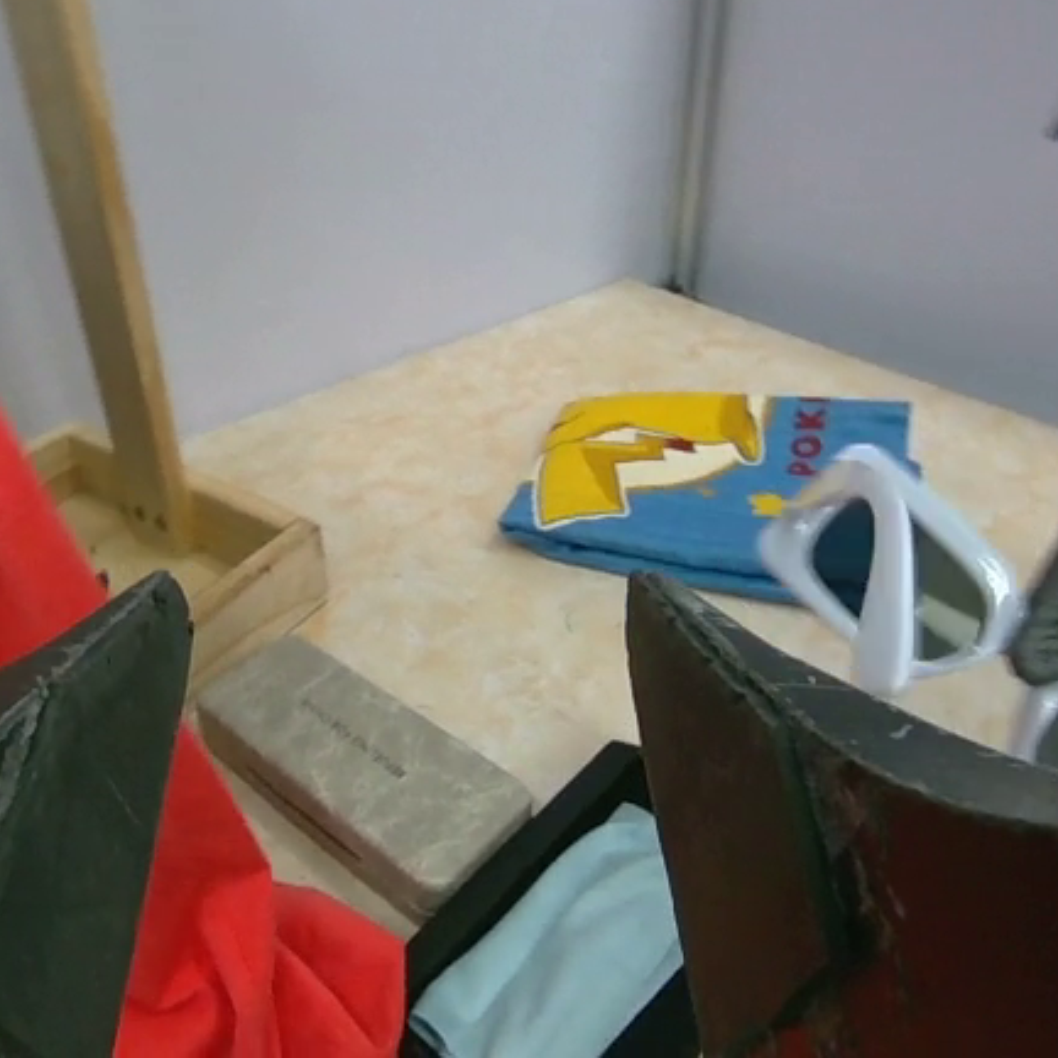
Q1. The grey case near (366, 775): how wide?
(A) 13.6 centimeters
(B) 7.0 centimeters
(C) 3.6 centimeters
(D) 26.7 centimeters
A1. B

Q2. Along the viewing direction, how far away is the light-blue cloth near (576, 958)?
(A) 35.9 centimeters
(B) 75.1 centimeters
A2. A

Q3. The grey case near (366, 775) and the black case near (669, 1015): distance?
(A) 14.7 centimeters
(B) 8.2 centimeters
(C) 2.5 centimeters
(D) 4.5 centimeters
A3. A

